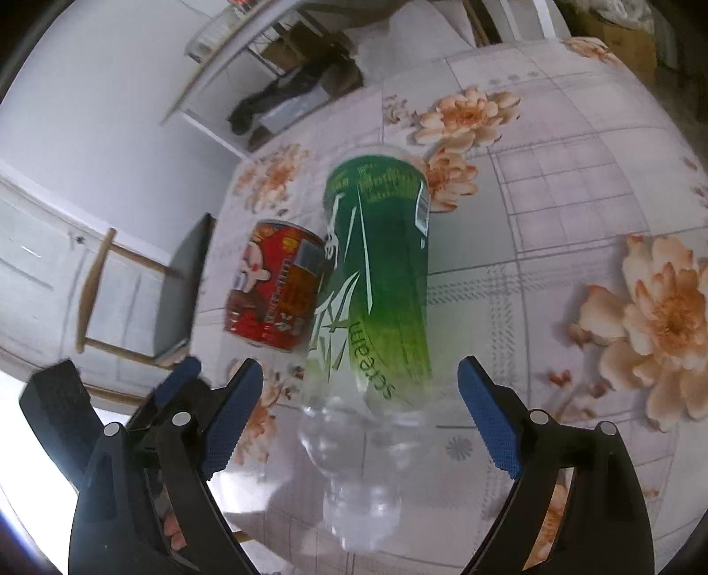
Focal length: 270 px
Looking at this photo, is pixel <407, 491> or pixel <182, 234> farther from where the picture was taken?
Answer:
pixel <182, 234>
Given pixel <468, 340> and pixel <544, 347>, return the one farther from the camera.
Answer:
pixel <468, 340>
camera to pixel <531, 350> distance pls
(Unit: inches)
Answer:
4.8 inches
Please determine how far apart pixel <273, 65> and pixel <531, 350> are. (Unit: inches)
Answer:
67.4 inches
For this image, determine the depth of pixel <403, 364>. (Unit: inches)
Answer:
4.5 inches
